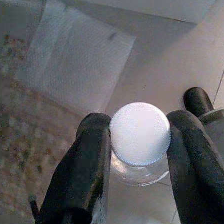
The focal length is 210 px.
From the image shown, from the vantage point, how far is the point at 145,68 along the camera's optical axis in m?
0.62

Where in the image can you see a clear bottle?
(140, 155)

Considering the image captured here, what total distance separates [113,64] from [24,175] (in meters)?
0.56

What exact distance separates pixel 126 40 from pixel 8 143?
59.1 centimetres

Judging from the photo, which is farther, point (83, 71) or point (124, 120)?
point (83, 71)

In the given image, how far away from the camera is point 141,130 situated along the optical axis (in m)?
0.09

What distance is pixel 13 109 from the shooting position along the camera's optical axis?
78.1cm

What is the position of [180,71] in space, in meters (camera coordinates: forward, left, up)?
(0.594, -0.202, 0.118)

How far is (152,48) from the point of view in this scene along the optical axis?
60.0 centimetres

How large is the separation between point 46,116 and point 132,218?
0.48 m

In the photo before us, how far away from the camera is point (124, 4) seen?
1.866 ft

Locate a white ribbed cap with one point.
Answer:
(140, 133)

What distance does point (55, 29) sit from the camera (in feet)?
2.21

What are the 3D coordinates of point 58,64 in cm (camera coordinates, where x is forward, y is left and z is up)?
(69.3, 17.6, 15.7)

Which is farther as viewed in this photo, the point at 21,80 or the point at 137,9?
the point at 21,80

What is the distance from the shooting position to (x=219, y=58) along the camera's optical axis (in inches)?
22.19

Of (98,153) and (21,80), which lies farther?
(21,80)

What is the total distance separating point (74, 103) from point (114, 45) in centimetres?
23.3

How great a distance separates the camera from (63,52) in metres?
0.68
